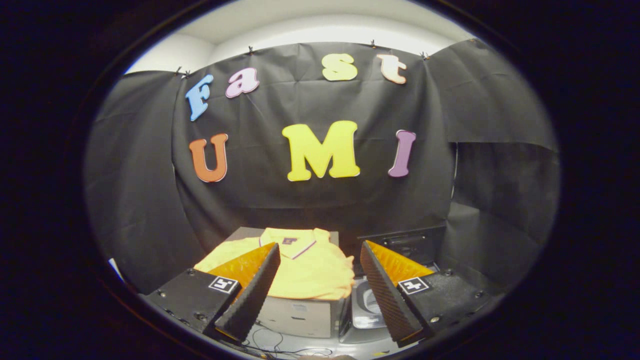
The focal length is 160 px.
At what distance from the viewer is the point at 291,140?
76.0 cm

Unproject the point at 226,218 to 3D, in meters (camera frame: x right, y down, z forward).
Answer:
(-0.634, 0.271, 0.873)

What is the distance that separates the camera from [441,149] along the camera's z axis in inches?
29.40

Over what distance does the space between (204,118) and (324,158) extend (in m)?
0.830

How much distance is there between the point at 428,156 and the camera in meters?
0.784

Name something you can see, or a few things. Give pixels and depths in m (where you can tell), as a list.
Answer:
- yellow polo shirt (305,265): 0.321 m
- grey box (300,315)
- small washing machine (367,309)

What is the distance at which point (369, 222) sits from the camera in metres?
0.889

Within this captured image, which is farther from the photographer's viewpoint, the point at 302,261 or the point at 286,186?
the point at 286,186

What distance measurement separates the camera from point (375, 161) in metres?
0.799

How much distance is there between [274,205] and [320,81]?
81.6 cm

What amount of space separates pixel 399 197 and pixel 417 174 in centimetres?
18.7

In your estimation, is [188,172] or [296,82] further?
[188,172]

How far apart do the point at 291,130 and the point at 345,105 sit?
0.312 m

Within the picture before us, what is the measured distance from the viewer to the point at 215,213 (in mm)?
863

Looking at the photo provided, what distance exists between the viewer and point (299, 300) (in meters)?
0.226

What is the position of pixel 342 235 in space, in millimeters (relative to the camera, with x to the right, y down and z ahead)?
(105, 366, 910)

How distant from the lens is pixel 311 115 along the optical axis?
0.733m
